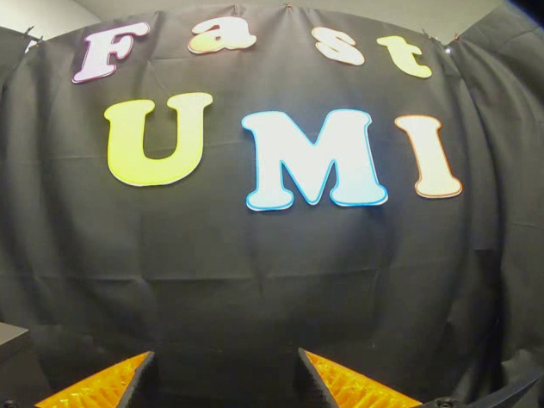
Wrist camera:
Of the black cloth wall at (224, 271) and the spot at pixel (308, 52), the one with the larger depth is the spot at pixel (308, 52).
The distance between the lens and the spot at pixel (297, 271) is 66.8 centimeters.
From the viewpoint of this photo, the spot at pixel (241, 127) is 74.2 centimeters away.
